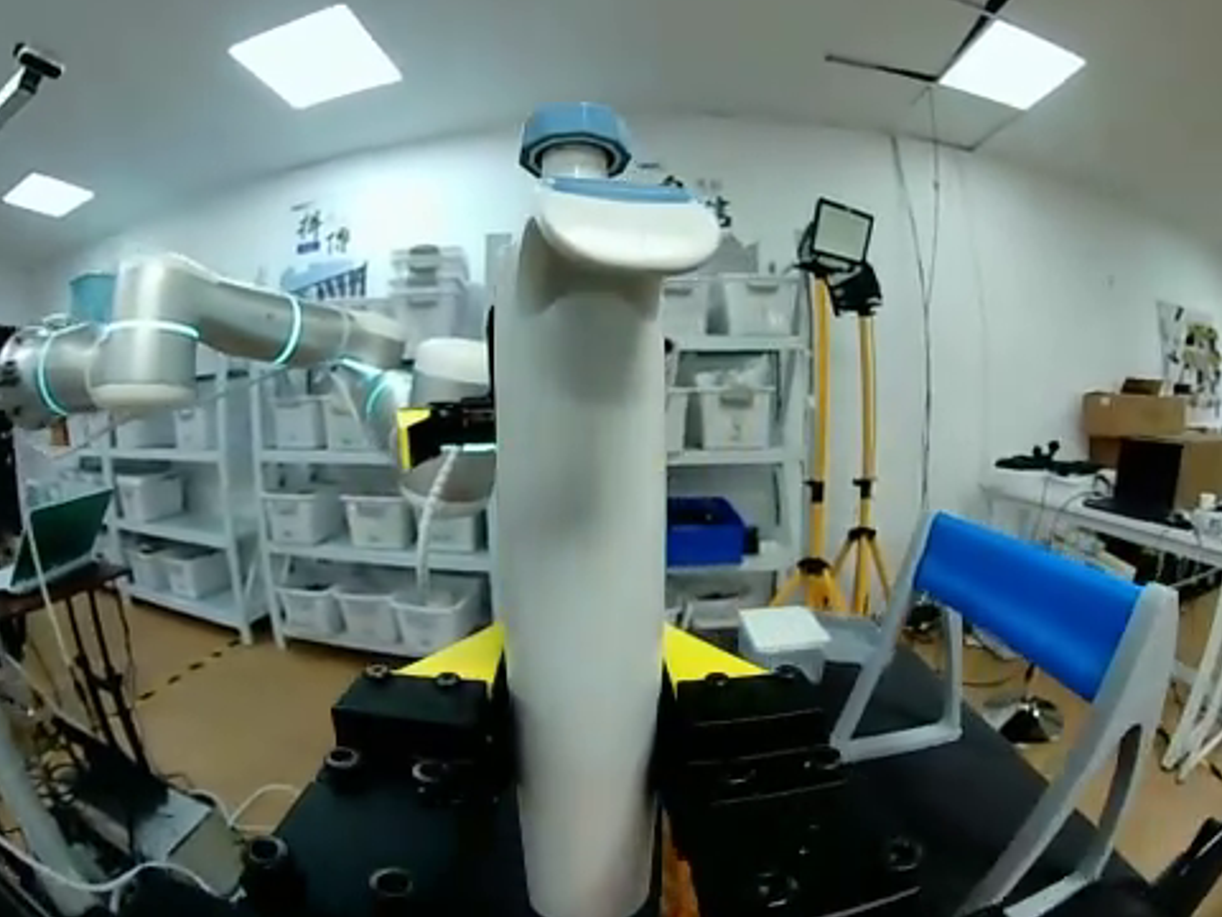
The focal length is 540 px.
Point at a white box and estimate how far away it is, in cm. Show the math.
Pixel: (737, 416)
Endpoints: (735, 385), (735, 449)
Size in the image = 449 - 385 = 64 px
Real size ≈ 23.9 cm
Depth = focal length × real size / size in the image = 540 × 23.9 / 64 = 201.7 cm
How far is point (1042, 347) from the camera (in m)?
2.25
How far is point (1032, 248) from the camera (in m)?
2.23
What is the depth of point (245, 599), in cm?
219.3
